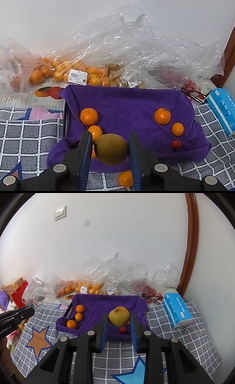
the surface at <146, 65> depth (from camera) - 0.46 metres
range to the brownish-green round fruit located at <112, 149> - 0.11 metres
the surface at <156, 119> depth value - 0.40 metres
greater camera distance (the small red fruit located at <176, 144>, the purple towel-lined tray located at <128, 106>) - the purple towel-lined tray
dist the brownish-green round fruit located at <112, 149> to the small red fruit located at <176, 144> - 0.29 metres
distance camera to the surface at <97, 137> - 0.33 metres
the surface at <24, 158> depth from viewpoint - 0.27 metres
